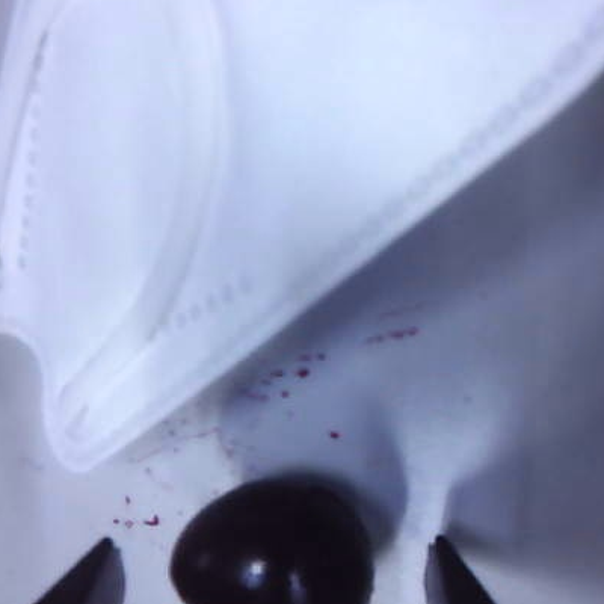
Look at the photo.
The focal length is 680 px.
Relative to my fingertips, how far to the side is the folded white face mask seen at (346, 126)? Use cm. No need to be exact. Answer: right: 1
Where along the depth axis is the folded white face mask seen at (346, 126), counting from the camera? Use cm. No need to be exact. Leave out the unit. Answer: 7
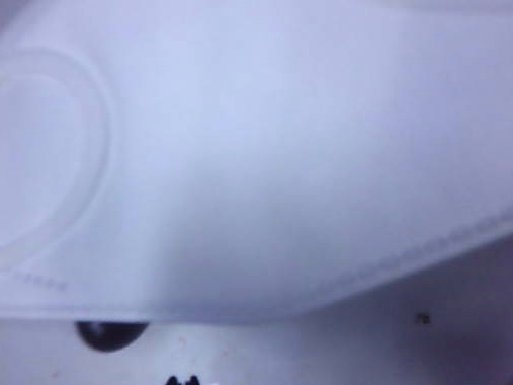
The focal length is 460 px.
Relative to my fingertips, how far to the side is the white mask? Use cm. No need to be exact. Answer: right: 1
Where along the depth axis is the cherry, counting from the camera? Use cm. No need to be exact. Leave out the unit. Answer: 11
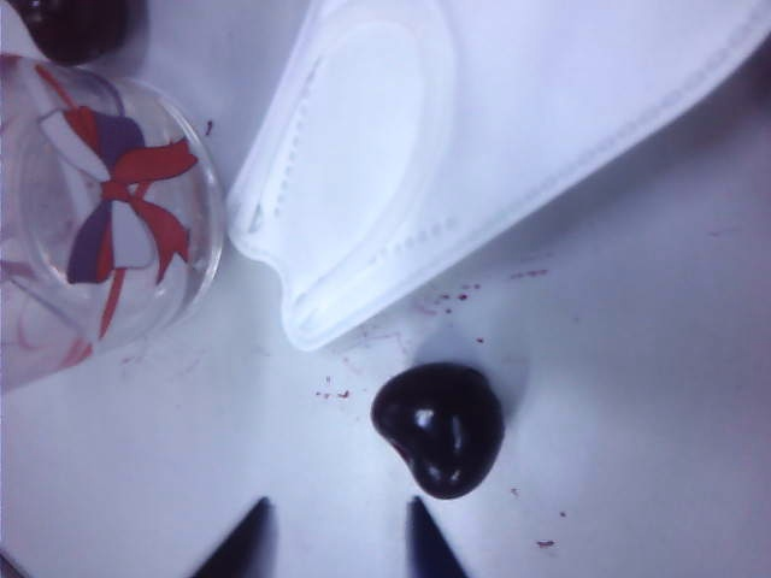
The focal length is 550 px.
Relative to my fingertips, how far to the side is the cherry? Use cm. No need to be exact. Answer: right: 2
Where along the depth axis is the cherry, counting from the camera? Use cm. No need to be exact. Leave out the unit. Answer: 12
